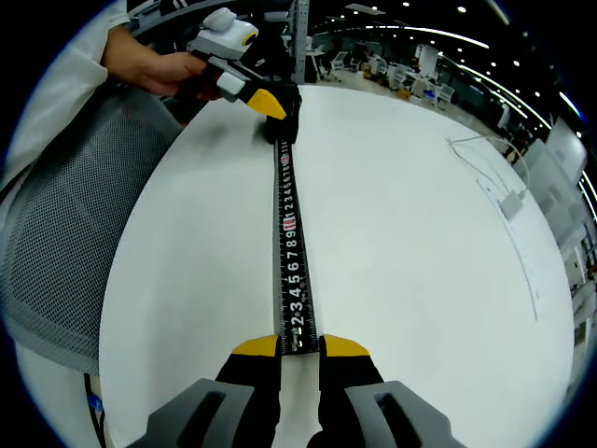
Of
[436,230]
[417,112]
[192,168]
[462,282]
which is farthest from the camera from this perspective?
[417,112]

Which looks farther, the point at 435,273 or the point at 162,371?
the point at 435,273

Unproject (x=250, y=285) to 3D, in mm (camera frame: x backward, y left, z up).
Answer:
(-147, 39, -37)

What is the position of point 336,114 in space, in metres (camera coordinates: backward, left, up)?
(-0.319, -0.067, 0.235)

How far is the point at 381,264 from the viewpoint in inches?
6.42

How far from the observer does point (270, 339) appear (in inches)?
3.70

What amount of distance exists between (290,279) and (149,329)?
130mm

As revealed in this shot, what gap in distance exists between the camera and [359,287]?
0.15 m

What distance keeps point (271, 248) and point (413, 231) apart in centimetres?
14.6

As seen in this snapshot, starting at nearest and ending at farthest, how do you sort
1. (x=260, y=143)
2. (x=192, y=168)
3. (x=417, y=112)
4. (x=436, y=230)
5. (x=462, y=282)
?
(x=462, y=282) < (x=436, y=230) < (x=192, y=168) < (x=260, y=143) < (x=417, y=112)

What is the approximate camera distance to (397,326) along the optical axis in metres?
0.14

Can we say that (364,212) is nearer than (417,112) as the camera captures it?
Yes

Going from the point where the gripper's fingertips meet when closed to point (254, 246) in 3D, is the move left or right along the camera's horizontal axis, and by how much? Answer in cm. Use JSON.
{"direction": "left", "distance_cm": 4.4}

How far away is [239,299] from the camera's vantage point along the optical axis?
0.14 meters

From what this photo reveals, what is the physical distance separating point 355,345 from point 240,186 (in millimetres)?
183

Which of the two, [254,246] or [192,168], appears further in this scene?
[192,168]

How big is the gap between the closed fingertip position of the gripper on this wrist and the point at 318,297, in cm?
2.8

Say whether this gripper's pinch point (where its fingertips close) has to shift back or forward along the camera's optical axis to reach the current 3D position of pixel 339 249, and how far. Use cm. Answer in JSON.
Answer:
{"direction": "forward", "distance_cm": 4.3}

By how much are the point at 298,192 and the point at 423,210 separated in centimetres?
15.1

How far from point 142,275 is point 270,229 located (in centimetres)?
13.3

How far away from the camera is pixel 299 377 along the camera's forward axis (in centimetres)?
11.2

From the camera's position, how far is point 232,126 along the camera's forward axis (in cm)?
27.4

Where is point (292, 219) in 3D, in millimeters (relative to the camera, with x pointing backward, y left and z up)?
(-170, 7, 15)

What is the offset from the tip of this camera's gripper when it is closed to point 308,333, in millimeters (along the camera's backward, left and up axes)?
(13, -1, 2)

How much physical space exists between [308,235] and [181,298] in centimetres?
12.2

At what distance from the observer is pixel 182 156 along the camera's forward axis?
0.752 ft

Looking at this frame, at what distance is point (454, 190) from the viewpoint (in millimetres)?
236
